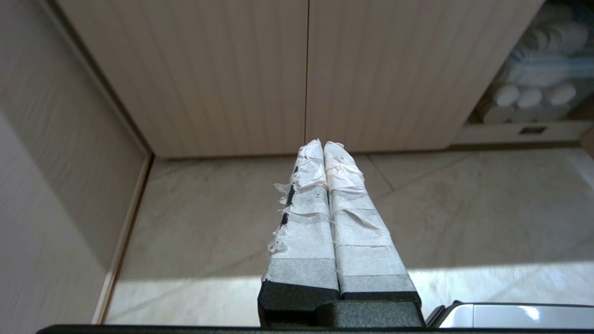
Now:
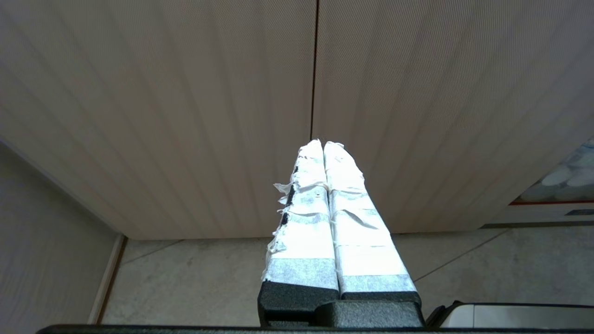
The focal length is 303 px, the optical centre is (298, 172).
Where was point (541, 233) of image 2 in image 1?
[502, 155]
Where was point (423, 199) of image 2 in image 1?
[398, 108]
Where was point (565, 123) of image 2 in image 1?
[495, 24]
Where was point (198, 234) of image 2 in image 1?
[214, 151]
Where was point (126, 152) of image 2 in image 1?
[167, 51]
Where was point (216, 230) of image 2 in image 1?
[230, 145]
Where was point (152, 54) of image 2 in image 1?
out of view
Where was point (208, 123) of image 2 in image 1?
[231, 20]
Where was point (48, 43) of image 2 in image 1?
out of view
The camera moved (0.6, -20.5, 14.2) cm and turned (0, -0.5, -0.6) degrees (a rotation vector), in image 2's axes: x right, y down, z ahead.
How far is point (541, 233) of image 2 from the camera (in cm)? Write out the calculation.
Match in image 1: (502, 155)
Lens distortion: small
Without the rotation = (502, 155) rotated by (0, 0.5, 0.6) degrees = (506, 157)
Shift in y = 157 − 233 = -76 px
Pixels from centre = 157 − 172 = -15 px
Depth = (focal length × move down − pixels from centre × move ahead) ÷ shift = (303 × (-20.5) − (-15) × 14.2) ÷ (-76) = (-6211.5 − (-213)) ÷ (-76) = -5998.5 ÷ (-76) = 78.9 cm
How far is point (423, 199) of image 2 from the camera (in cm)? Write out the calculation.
Match in image 1: (398, 108)
Lens distortion: small
Without the rotation = (398, 108) rotated by (0, 0.5, 0.6) degrees = (402, 109)
Shift in y = 109 − 199 = -90 px
Pixels from centre = 109 − 172 = -63 px
Depth = (focal length × move down − pixels from centre × move ahead) ÷ shift = (303 × (-20.5) − (-63) × 14.2) ÷ (-90) = (-6211.5 − (-894.6)) ÷ (-90) = -5316.9 ÷ (-90) = 59.1 cm
